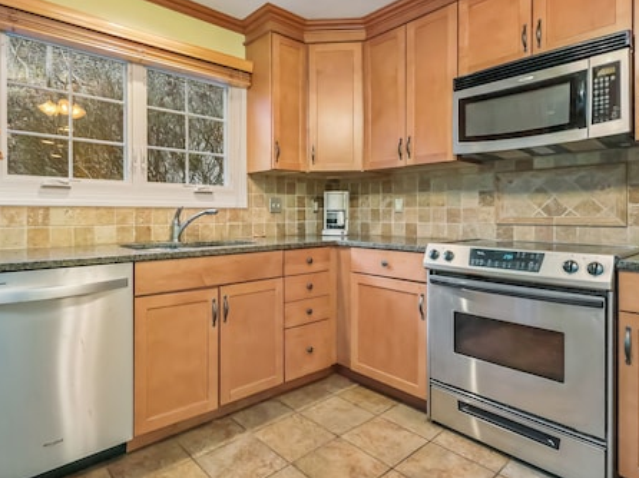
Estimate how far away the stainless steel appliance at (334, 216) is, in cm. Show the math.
Edge pixels: (336, 190), (335, 236)
True span ≈ 35.4 cm
Apparent span = √((336 − 335)² + (236 − 190)²) = 46 px
Focal length ≈ 390 px
Distance from the camera = focal length × true span / apparent span = 390 × 35.4 / 46 = 300.1 cm
